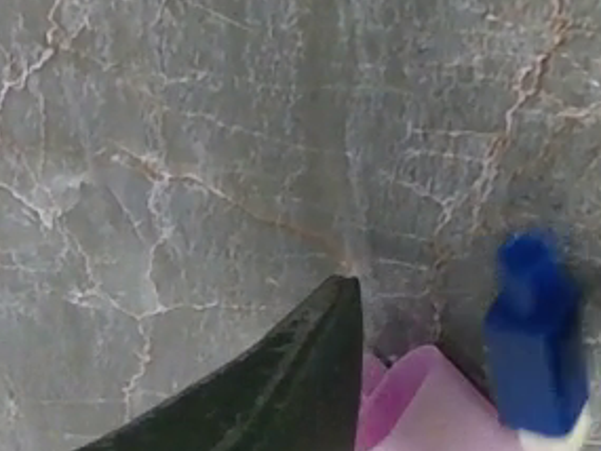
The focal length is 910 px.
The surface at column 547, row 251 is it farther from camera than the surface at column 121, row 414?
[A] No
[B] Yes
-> [A] No
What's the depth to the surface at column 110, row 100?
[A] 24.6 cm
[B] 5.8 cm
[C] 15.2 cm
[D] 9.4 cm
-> [C] 15.2 cm
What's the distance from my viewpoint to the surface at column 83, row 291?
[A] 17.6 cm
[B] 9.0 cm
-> [A] 17.6 cm
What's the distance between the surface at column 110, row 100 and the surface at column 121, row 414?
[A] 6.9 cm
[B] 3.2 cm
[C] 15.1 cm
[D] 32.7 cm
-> [A] 6.9 cm
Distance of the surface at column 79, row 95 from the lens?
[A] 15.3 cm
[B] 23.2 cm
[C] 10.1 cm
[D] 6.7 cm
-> [A] 15.3 cm
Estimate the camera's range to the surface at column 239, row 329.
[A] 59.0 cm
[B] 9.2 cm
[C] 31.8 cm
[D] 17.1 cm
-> [D] 17.1 cm
